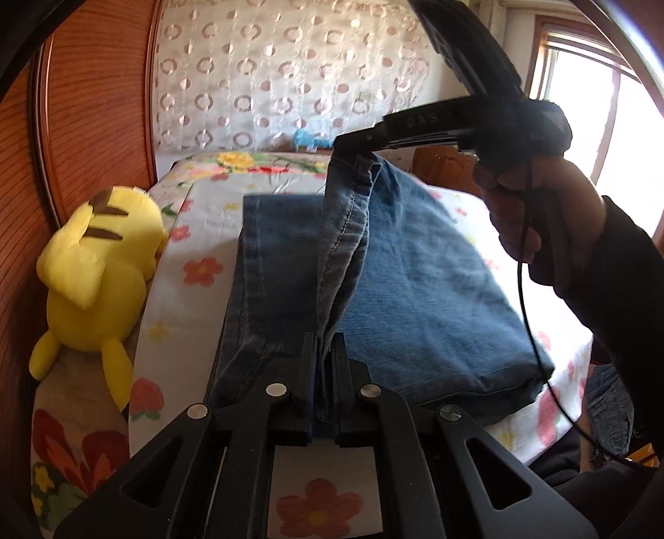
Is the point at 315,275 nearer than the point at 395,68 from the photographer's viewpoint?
Yes

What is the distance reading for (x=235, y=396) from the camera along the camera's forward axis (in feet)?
0.427

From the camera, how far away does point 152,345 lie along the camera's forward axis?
0.539 feet

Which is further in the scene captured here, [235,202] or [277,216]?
[235,202]

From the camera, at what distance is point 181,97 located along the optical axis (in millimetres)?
1343

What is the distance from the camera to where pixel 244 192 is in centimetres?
35.5

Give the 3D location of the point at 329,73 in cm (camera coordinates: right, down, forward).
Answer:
(3.3, -155.5, 148.7)

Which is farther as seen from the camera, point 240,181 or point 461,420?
point 240,181

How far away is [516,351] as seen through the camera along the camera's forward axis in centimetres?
17.0

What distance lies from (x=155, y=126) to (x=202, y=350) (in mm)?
2177

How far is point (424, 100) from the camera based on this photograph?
171.0 centimetres

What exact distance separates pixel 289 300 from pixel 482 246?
348 mm

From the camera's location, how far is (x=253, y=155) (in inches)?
48.56

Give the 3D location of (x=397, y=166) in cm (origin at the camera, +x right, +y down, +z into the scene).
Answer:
(64.2, -100.4, 207.8)

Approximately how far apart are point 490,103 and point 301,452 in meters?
0.213

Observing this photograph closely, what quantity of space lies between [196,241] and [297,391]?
9.46 inches

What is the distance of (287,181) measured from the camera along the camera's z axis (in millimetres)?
405

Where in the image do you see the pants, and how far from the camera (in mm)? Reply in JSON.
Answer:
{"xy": [415, 270], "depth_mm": 220}
